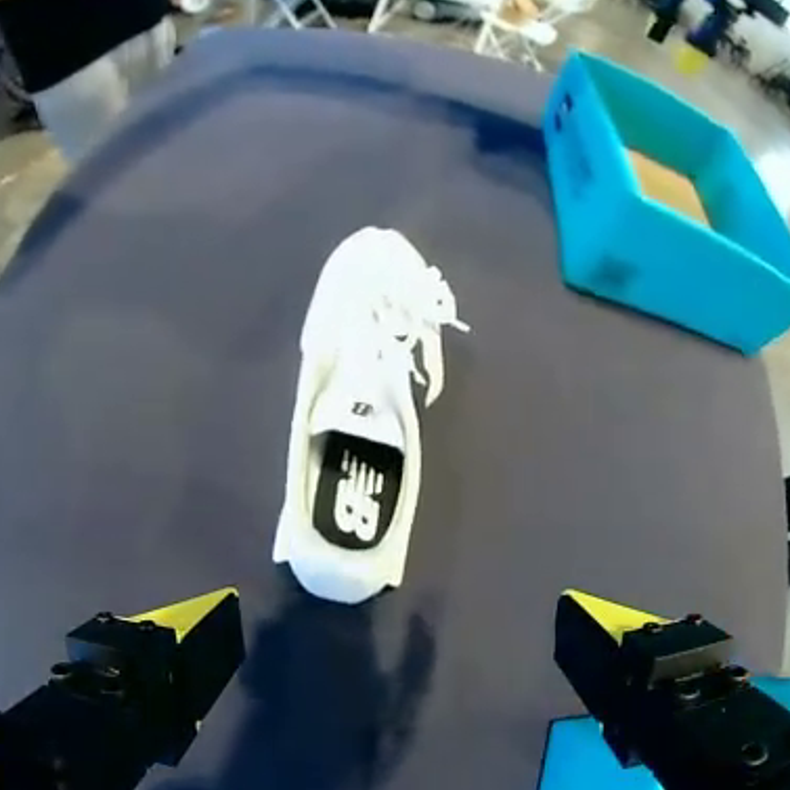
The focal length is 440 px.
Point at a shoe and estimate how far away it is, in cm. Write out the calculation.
Location: (361, 424)
Opposite edges: (296, 398), (420, 430)
Size in pixels = sqrt((420 - 296)**2 + (430 - 398)**2) = 128 px
True size ~ 7.4 cm
Distance = focal length * true size / size in pixels = 440 * 7.4 / 128 = 25.4 cm
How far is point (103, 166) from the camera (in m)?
0.392
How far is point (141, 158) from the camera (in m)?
0.402
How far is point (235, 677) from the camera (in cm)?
26.9
